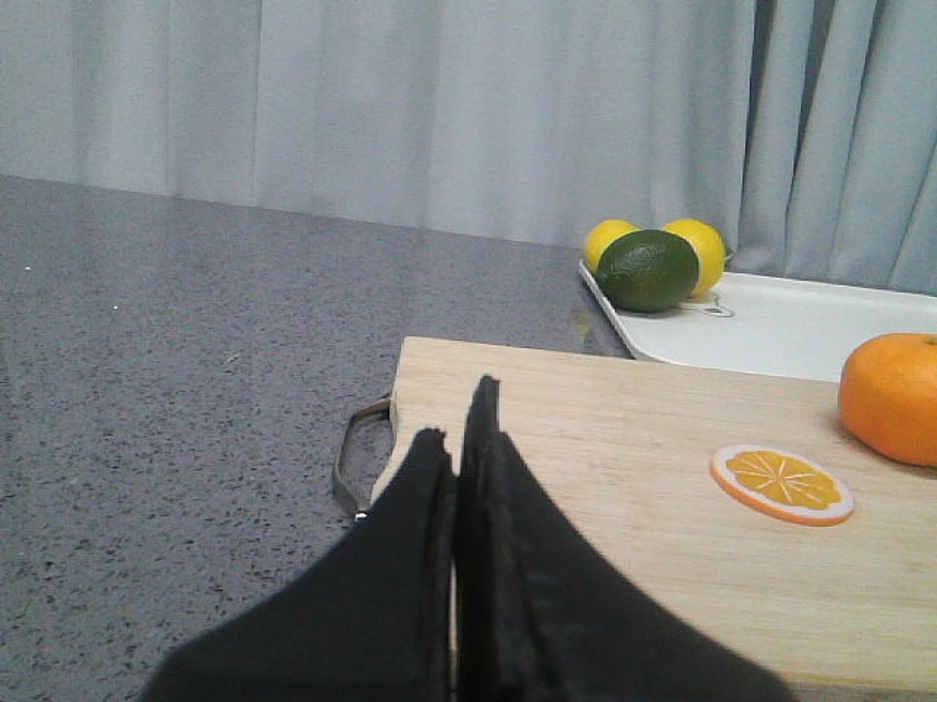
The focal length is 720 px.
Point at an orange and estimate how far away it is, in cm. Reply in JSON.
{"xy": [893, 397], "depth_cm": 33.4}
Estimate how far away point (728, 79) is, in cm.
71.3
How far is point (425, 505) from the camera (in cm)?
8.9
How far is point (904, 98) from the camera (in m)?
0.735
